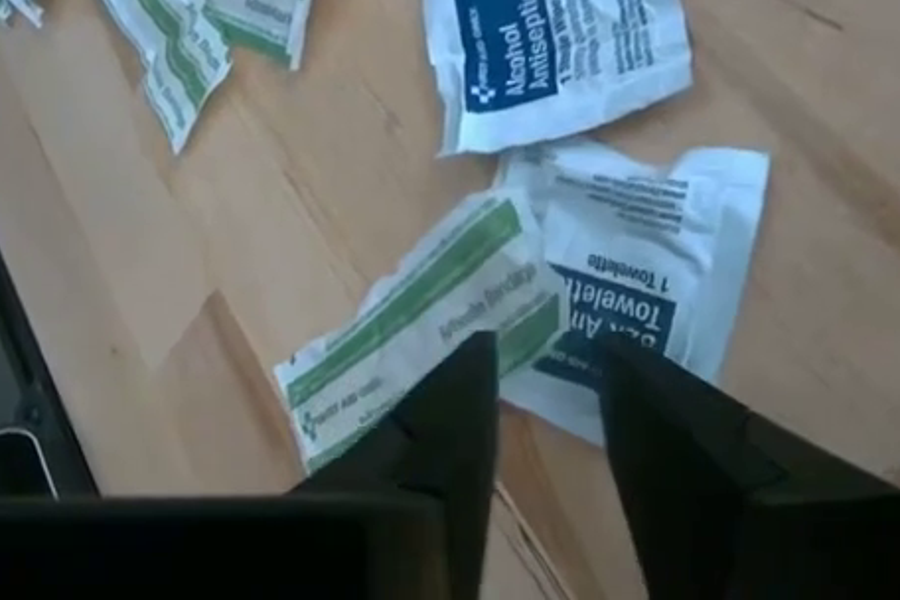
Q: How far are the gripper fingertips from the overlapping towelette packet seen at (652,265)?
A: 2.2 centimeters
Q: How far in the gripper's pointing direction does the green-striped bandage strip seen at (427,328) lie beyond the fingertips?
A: 2.7 centimeters
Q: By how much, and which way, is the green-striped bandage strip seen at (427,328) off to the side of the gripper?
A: 2.5 centimeters to the left
